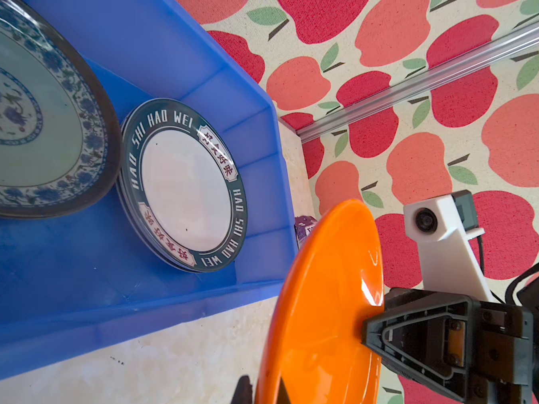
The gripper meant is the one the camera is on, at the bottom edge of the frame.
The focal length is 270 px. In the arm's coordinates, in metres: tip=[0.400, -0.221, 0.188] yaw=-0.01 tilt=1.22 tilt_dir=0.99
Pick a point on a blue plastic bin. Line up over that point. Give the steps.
Blue plastic bin: at (5, 297)
Going straight down, the gripper lands at: (42, 382)
Error right in the picture ≈ -0.036 m
Error up in the picture ≈ 0.047 m
Picture right, in the arm's axes = (cos(yaw), sin(yaw)) = (cos(-0.01), sin(-0.01)) = (1.000, -0.010)
Picture up, in the arm's axes = (-sin(yaw), cos(yaw)) = (0.010, 1.000)
Move = error right × picture right + error up × picture up = -0.036 × (1.000, -0.010) + 0.047 × (0.010, 1.000) = (-0.036, 0.047) m
Target = tip + move = (0.400, -0.221) + (-0.036, 0.047) = (0.364, -0.174) m
Distance to move = √((-0.036)² + 0.047²) = 0.059 m
Lined up to begin with (within 0.02 m)? 0.059 ≥ 0.02, so no
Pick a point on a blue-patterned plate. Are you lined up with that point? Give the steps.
Blue-patterned plate: at (2, 138)
Going straight down, the gripper lands at: (42, 382)
Error right in the picture ≈ -0.071 m
Error up in the picture ≈ 0.128 m
Picture right, in the arm's axes = (cos(yaw), sin(yaw)) = (cos(-0.01), sin(-0.01)) = (1.000, -0.010)
Picture up, in the arm's axes = (-sin(yaw), cos(yaw)) = (0.010, 1.000)
Move = error right × picture right + error up × picture up = -0.071 × (1.000, -0.010) + 0.128 × (0.010, 1.000) = (-0.070, 0.129) m
Target = tip + move = (0.400, -0.221) + (-0.070, 0.129) = (0.330, -0.092) m
Distance to move = √((-0.070)² + 0.129²) = 0.147 m
Lined up (within 0.02 m)? 0.147 ≥ 0.02, so no
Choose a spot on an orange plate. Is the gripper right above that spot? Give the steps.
Orange plate: at (317, 355)
Going straight down, the gripper lands at: (42, 382)
Error right in the picture ≈ 0.063 m
Error up in the picture ≈ 0.013 m
Picture right, in the arm's axes = (cos(yaw), sin(yaw)) = (cos(-0.01), sin(-0.01)) = (1.000, -0.010)
Picture up, in the arm's axes = (-sin(yaw), cos(yaw)) = (0.010, 1.000)
Move = error right × picture right + error up × picture up = 0.063 × (1.000, -0.010) + 0.013 × (0.010, 1.000) = (0.063, 0.012) m
Target = tip + move = (0.400, -0.221) + (0.063, 0.012) = (0.463, -0.209) m
Distance to move = √(0.063² + 0.012²) = 0.064 m
Lined up (within 0.02 m)? 0.064 ≥ 0.02, so no
